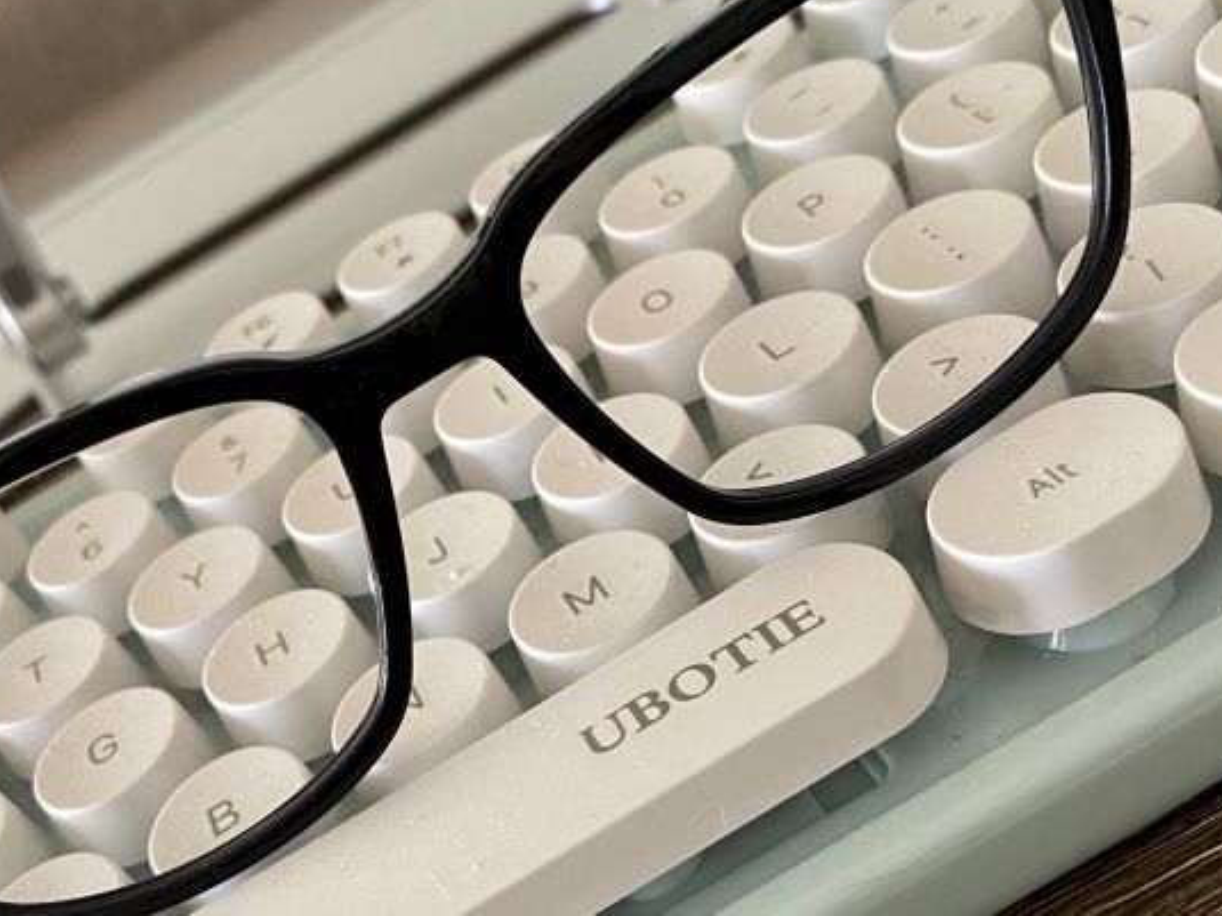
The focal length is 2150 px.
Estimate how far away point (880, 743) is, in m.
0.155
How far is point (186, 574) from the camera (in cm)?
19.1
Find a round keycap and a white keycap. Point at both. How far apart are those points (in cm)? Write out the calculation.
Round keycap: pixel (796, 533), depth ≈ 16.6 cm
White keycap: pixel (1067, 515), depth ≈ 15.1 cm
Difference across the image ≈ 1.7 cm
Depth difference = 16.6 - 15.1 = 1.5 cm
Total distance = √(difference across the image² + depth difference²) = √(1.7² + 1.5²) = 2.3 cm
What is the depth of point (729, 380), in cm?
17.9
